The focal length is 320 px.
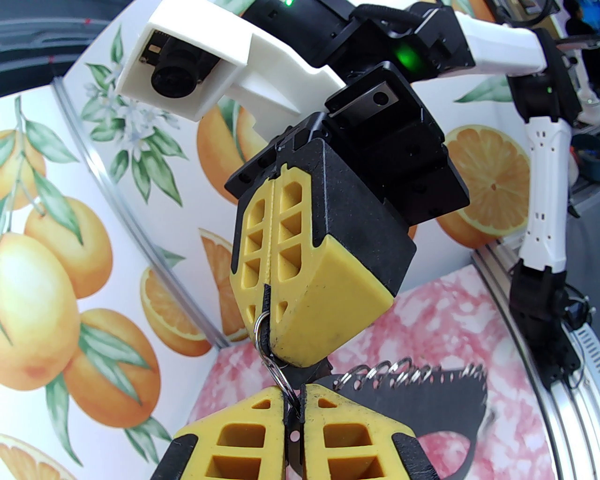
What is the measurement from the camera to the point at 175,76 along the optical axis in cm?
9.3

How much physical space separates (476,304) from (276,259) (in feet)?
1.809

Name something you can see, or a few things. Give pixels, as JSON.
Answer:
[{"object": "thin silvery key", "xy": [291, 438]}, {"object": "dark keyring", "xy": [445, 389]}, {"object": "small ring", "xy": [277, 371]}]

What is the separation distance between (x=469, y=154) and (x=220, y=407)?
77.0 cm

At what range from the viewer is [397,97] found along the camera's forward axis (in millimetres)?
106

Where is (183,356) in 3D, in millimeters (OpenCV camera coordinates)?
(-288, 300, 755)

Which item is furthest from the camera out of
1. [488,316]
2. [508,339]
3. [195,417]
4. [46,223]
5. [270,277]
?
[195,417]

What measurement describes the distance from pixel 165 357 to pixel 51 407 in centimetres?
34.9

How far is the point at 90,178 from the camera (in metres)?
0.678

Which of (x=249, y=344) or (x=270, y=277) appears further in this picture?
(x=249, y=344)

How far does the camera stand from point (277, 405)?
7.6cm

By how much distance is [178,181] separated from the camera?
27.35 inches

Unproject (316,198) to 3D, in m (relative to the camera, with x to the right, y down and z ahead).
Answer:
(0.007, -0.013, 0.095)

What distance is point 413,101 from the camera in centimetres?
10.5

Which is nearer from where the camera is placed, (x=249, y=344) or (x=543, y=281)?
(x=543, y=281)

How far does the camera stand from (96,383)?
0.499 metres

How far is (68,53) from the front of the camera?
177.2 cm

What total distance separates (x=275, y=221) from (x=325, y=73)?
0.068 meters
